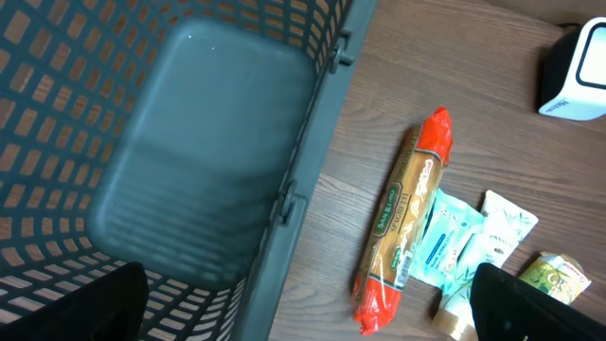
Determine the distance from the long package @ x=402, y=223 to the grey basket @ x=312, y=162. Give it in mm. Just the number.

261

distance from camera to the scanner @ x=573, y=70? Give it in mm. Just the number.

426

How far would I have to move to get from the spot at pixel x=454, y=97 to the spot at pixel x=204, y=302 in a straight line? Give it in mm. Just the number.

468

